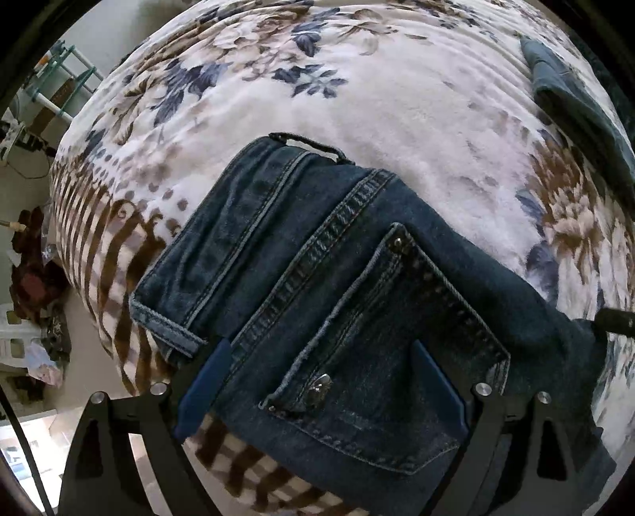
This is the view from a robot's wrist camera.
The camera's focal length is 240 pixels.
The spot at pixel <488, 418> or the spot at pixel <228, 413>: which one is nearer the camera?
The closer one is the spot at pixel <488, 418>.
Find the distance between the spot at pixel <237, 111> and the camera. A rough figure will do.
Approximately 17 cm.
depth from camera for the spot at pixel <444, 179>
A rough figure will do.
Somewhere near 15 cm.
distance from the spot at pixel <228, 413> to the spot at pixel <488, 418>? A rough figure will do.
12 cm
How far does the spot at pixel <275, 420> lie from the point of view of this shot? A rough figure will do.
The spot at pixel <275, 420> sits about 11 cm away.
